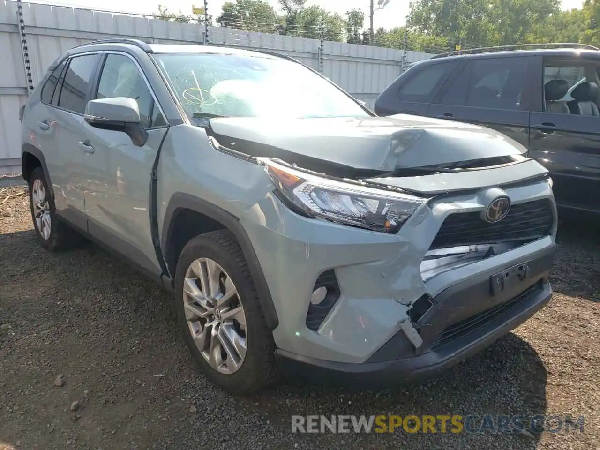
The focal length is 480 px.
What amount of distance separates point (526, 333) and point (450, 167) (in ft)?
4.73

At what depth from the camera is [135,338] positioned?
2.95m

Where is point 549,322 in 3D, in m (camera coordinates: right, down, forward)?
(1.63, 0.64, 3.10)

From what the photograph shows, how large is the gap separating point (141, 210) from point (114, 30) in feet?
24.1

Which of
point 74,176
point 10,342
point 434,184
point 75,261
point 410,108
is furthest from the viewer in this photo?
point 410,108

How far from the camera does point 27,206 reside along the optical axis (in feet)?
20.2

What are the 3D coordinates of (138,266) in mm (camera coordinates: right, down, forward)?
(-1016, 265, 3008)

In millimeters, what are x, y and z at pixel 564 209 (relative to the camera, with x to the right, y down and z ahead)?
(2446, -145, 4414)

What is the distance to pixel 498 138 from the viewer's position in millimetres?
2531

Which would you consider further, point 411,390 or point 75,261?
point 75,261

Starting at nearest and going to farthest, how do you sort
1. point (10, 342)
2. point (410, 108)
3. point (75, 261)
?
point (10, 342), point (75, 261), point (410, 108)

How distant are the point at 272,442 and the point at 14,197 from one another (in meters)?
5.96

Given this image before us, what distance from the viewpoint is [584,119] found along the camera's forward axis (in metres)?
4.30

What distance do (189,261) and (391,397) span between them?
4.00 ft

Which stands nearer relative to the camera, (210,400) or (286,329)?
(286,329)

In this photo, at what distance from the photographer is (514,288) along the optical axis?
219 centimetres

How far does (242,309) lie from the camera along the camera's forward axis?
212cm

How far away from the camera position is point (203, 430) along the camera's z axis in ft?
7.09

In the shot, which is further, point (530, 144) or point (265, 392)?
point (530, 144)

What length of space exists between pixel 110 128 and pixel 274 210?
53.1 inches

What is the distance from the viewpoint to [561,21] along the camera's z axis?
1651 inches

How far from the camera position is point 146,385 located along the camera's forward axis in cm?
248

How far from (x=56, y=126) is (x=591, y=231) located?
5.14m
